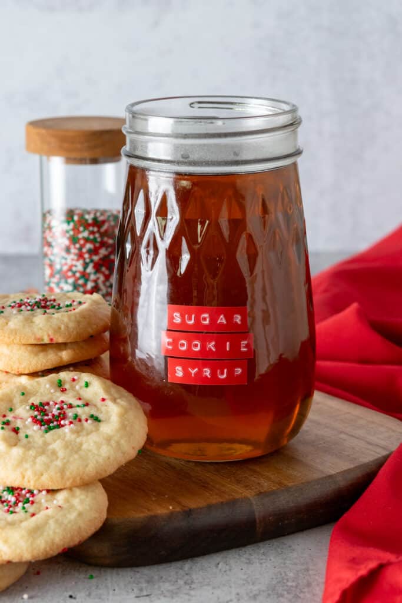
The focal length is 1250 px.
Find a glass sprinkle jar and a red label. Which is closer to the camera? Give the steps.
Glass sprinkle jar: at (78, 199), depth ≈ 67.7 cm
Red label: at (207, 345), depth ≈ 42.0 cm
Compare the depths: 42.0 < 67.7
Closer to the camera: red label
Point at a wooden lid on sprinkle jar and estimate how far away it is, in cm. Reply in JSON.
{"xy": [76, 138], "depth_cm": 63.8}
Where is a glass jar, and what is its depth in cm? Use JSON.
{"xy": [212, 277], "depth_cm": 41.8}
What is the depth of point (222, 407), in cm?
42.6
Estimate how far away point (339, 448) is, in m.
0.458
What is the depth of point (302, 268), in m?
0.443
